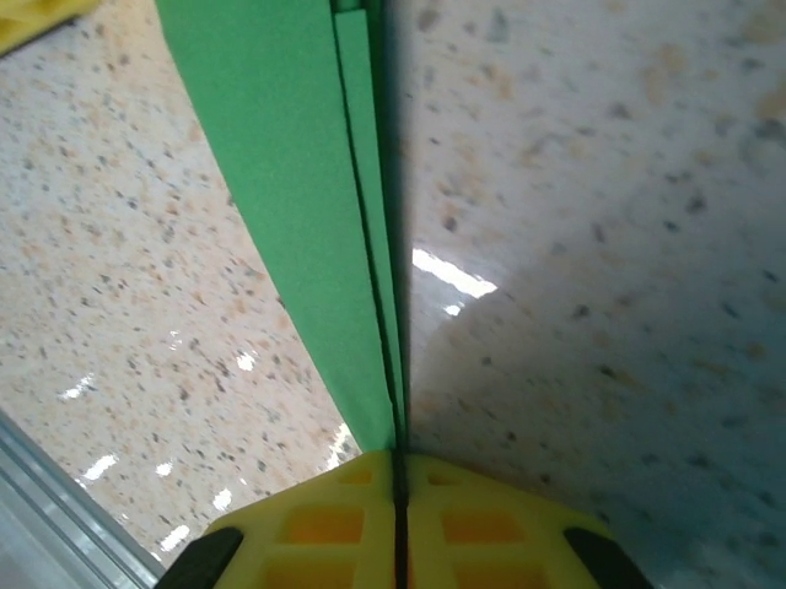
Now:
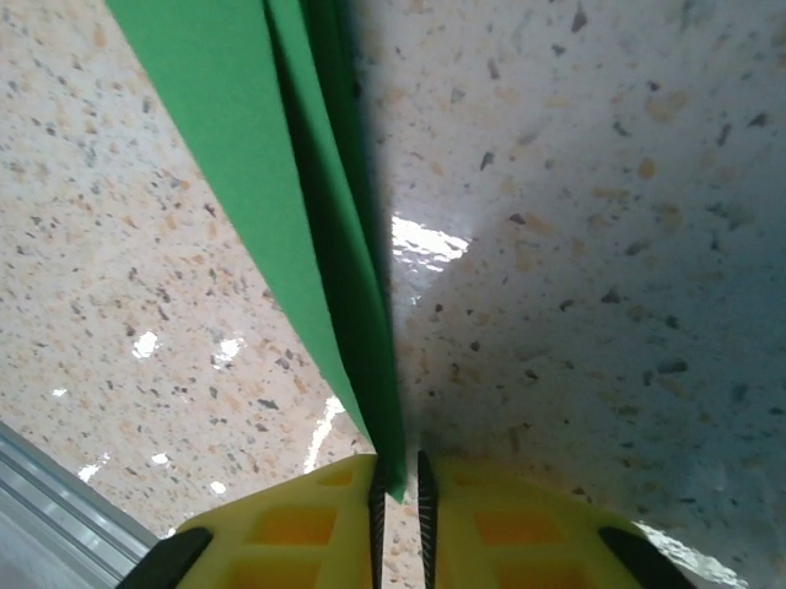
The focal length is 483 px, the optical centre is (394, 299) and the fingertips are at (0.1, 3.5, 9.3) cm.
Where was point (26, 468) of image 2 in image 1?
[30, 466]
